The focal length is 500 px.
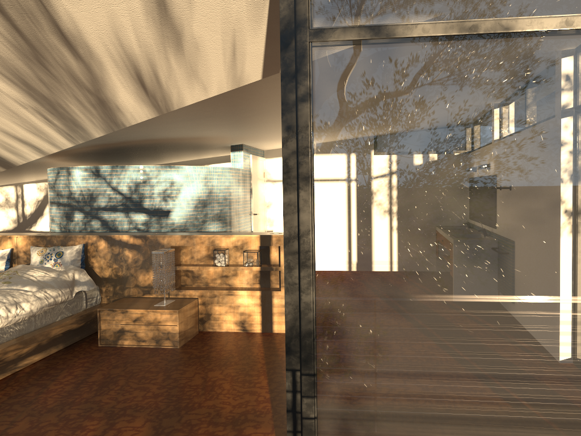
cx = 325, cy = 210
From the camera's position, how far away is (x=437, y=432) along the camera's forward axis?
194 centimetres

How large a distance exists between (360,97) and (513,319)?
102 centimetres

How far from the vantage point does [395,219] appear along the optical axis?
1.92 meters

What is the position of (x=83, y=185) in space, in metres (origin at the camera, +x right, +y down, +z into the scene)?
(-2.91, -0.29, 6.02)

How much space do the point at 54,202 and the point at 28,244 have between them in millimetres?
1196

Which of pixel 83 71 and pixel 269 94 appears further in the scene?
pixel 269 94

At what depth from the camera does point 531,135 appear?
1846mm

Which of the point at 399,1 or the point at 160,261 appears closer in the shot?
the point at 399,1

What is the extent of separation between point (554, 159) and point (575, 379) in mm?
819

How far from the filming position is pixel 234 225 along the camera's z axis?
7.00 meters

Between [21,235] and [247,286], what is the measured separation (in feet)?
7.98

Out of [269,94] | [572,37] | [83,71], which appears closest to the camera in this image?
[572,37]

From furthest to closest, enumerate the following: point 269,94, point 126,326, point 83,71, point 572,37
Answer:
point 126,326, point 269,94, point 83,71, point 572,37

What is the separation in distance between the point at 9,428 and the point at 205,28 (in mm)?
2663

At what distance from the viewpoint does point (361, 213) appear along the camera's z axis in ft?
6.34

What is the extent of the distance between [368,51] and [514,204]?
792 millimetres

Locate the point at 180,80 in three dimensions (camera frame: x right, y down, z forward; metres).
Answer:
(-1.08, -0.97, 3.74)

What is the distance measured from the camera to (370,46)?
6.23 ft

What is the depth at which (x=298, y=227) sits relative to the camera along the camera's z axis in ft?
6.62

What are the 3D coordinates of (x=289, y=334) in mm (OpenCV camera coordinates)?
(-147, 505, 2040)

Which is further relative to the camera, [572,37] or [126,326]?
[126,326]

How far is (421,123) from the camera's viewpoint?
6.20ft

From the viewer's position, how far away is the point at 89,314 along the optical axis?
189 inches
